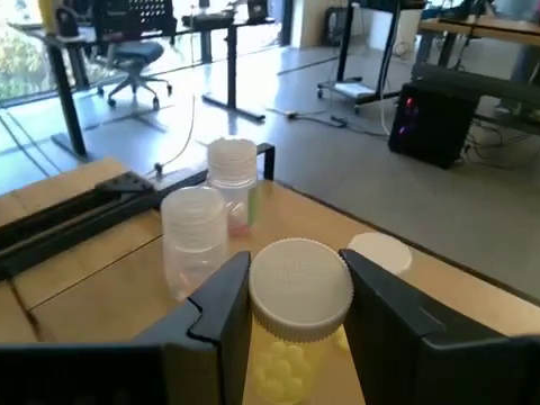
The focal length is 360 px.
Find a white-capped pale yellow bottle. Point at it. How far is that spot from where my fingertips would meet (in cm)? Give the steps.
Where the fingertips would meet: pixel (299, 264), depth ~ 10.9 cm
White-capped pale yellow bottle: pixel (299, 280), depth ~ 8.7 cm
Ahead = object depth - fingertip depth = 8.7 - 10.9 = -2.2 cm
Right of the fingertips ~ -0.2 cm
Down from the fingertips ~ 0.0 cm
Total distance = sqrt(ahead**2 + right**2 + down**2) = sqrt((-2.2)**2 + (-0.2)**2 + 0.0**2) = 2.2 cm
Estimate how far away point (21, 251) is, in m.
0.415
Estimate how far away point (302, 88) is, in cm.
388.0
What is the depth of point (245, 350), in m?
0.086
